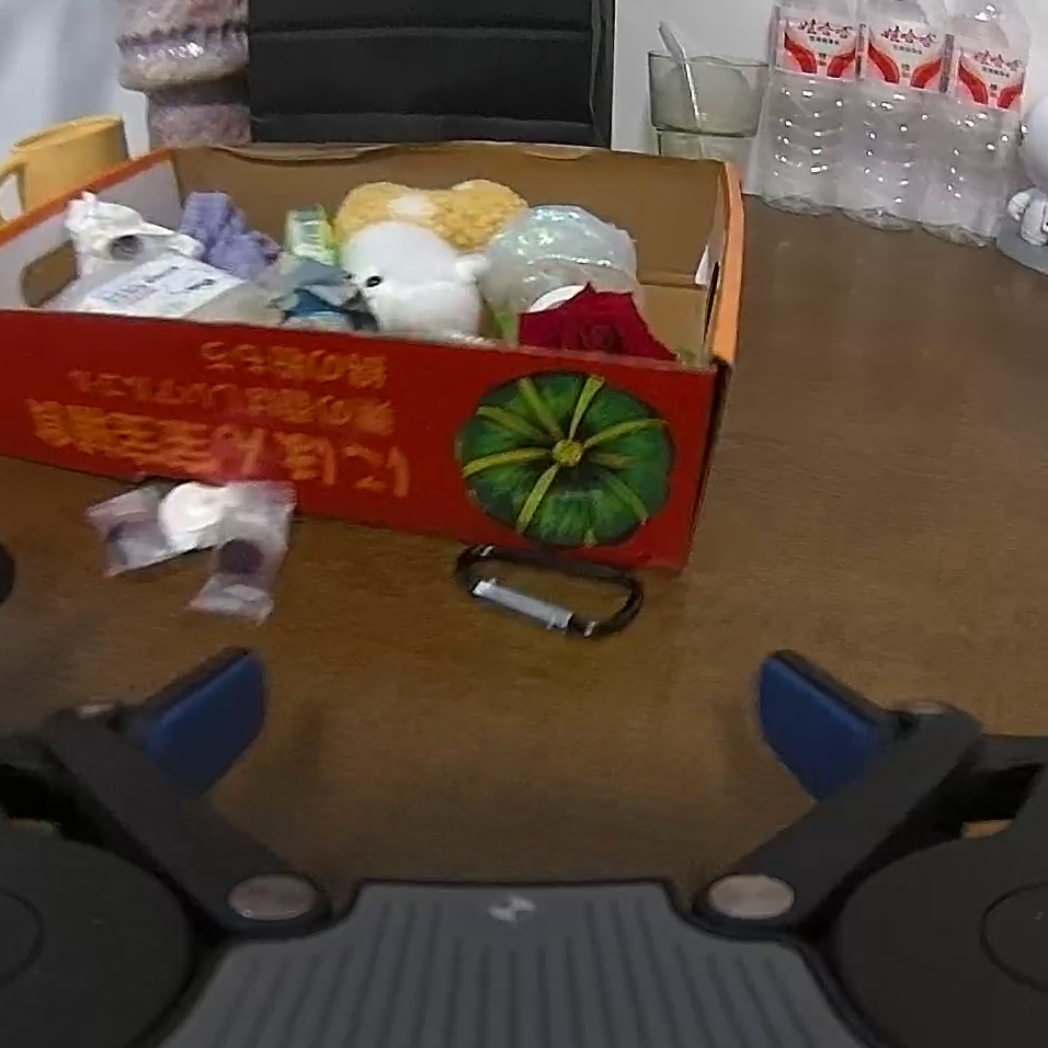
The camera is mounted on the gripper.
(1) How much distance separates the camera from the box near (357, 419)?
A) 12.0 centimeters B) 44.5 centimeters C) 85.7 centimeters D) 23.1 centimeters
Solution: D
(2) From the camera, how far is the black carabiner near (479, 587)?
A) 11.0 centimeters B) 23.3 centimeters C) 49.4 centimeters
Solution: B
